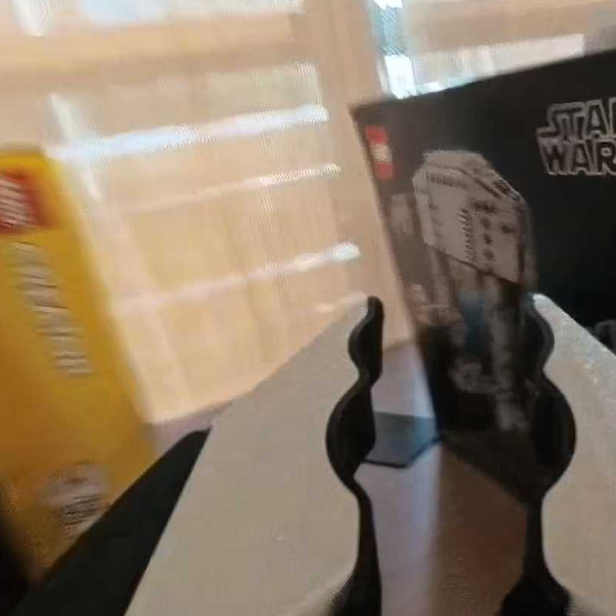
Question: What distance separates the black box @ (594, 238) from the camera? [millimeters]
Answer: About 231 mm

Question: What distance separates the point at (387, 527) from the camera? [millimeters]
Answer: About 401 mm

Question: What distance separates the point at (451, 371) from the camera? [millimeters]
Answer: About 409 mm

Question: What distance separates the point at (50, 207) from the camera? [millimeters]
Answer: About 249 mm

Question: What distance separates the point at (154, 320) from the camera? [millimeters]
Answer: About 677 mm

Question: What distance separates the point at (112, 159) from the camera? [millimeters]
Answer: About 645 mm

